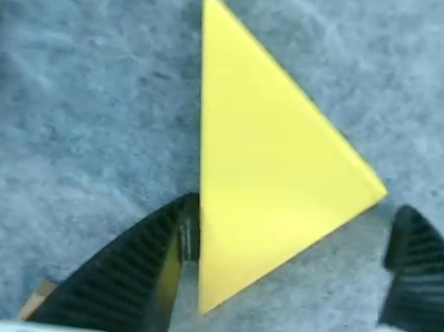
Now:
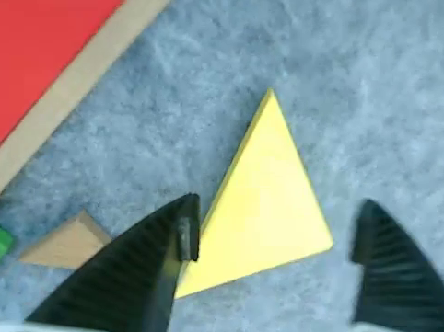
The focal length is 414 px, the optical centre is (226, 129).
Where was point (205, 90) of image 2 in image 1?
[106, 93]
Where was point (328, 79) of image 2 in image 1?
[255, 21]
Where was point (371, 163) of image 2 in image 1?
[366, 114]
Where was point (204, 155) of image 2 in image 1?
[144, 174]
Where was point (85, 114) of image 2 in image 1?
out of view
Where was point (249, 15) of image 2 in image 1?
out of view
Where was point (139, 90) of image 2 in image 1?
[29, 121]
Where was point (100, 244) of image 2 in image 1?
hidden
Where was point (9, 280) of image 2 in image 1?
out of view
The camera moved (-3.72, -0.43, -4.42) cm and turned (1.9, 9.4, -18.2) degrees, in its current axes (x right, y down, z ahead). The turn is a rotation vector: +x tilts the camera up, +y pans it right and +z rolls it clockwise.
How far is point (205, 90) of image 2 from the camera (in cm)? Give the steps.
In image 1: (106, 93)
Lens distortion: small
Corrected for the turn = (106, 93) rotated by (-1.9, -9.4, 18.2) degrees = (46, 56)
Disparity in x = 46 - 205 = -159 px
Pixels from centre = 46 - 226 = -180 px
Depth = (focal length * move right - pixels from centre * move ahead) / disparity = (414 * (-3.72) - (-180) * (-4.42)) / (-159) = (-1540.08 - 795.6) / (-159) = -2335.68 / (-159) = 14.7 cm
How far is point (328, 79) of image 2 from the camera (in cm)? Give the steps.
In image 1: (255, 21)
Lens distortion: small
Corrected for the turn = (255, 21) rotated by (-1.9, -9.4, 18.2) degrees = (218, 39)
Disparity in x = 218 - 328 = -110 px
Pixels from centre = 218 - 226 = -8 px
Depth = (focal length * move right - pixels from centre * move ahead) / disparity = (414 * (-3.72) - (-8) * (-4.42)) / (-110) = (-1540.08 - 35.36) / (-110) = -1575.44 / (-110) = 14.3 cm
